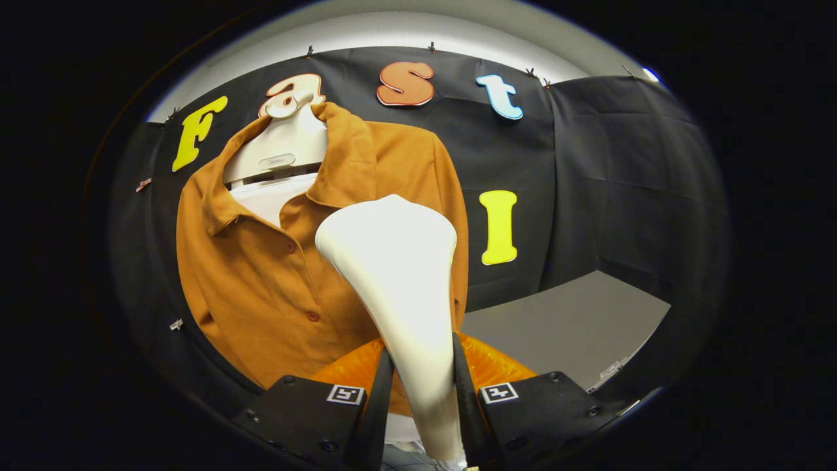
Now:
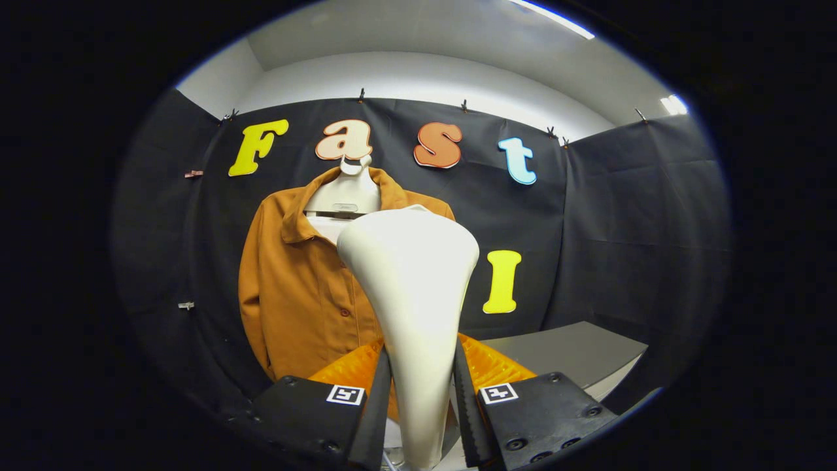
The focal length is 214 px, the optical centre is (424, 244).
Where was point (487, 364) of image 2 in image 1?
on the gripper
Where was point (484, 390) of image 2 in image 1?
on the gripper
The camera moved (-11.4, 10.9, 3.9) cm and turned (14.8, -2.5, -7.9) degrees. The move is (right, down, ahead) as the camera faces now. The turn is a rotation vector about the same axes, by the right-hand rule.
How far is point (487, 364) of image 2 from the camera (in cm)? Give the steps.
Same point in image 1: it moves with the camera, so can't triangulate
Depth by eye ≈ 9.1 cm
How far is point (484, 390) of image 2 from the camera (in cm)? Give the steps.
Same point in image 1: it moves with the camera, so can't triangulate
Depth by eye ≈ 6.2 cm
